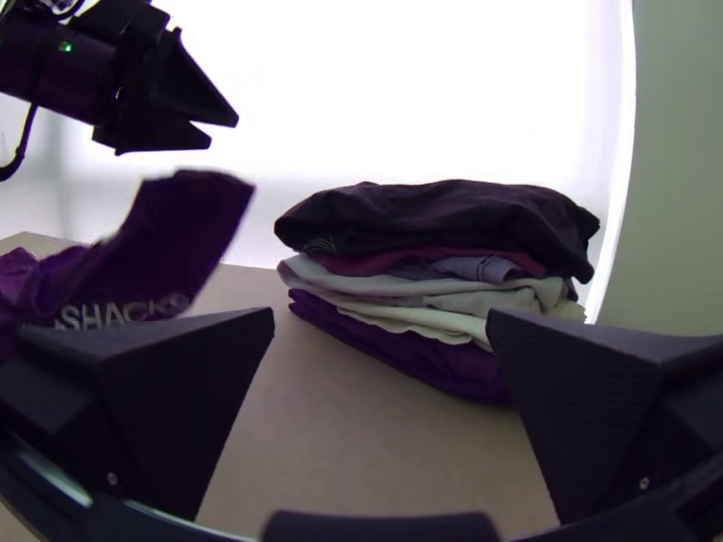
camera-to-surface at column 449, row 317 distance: 11 inches
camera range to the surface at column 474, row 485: 8 inches
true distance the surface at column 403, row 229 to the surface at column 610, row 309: 25 inches
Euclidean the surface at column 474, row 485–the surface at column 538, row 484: 2 inches
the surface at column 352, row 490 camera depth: 8 inches
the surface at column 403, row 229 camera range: 12 inches
